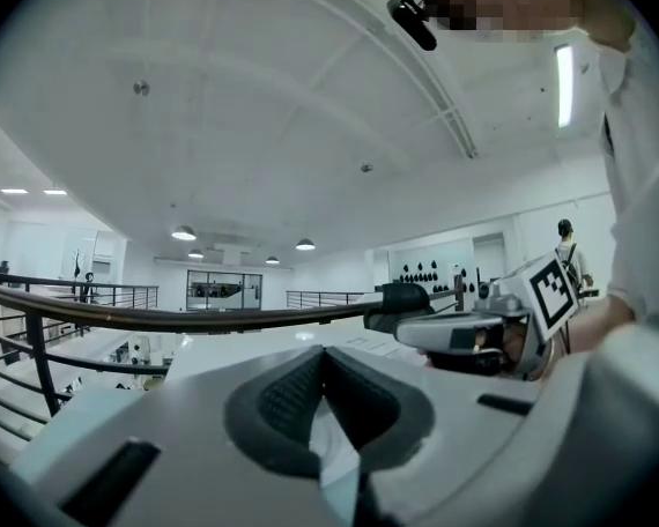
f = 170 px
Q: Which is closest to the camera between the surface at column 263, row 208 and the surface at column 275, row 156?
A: the surface at column 275, row 156
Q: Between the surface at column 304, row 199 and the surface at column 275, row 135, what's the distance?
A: 2.18 m
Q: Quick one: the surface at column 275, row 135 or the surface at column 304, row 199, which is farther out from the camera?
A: the surface at column 304, row 199
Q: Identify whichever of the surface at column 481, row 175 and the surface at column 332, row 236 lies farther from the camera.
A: the surface at column 332, row 236
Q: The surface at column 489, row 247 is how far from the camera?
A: 5.45 m
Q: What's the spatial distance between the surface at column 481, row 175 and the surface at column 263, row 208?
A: 5.66 m
